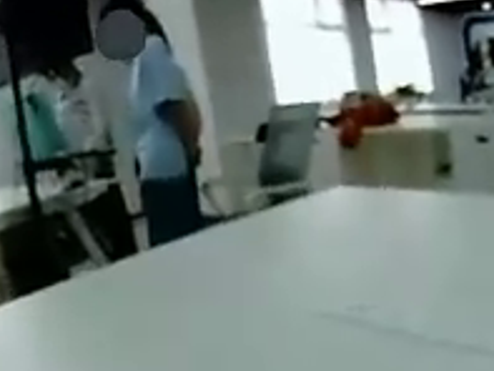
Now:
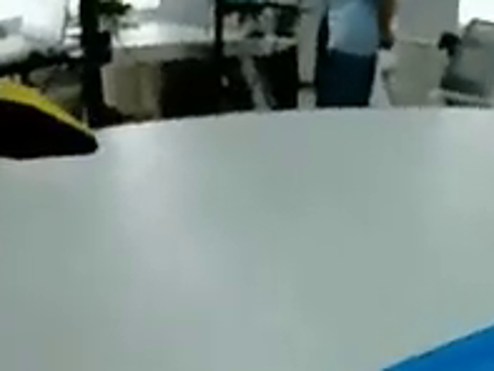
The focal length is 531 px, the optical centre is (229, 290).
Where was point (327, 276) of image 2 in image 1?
out of view
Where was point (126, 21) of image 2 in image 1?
out of view
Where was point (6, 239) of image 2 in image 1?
out of view
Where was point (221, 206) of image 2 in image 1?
out of view
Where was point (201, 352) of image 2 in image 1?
out of view
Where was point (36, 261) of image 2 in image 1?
out of view
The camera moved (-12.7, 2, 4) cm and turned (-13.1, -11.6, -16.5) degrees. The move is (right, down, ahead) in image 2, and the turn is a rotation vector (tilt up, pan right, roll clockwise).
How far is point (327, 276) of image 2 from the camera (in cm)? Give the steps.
Same point in image 1: out of view, so can't triangulate
Depth ≈ 35.3 cm
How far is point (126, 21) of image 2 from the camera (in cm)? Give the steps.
Same point in image 1: out of view, so can't triangulate
Depth ≈ 277.6 cm
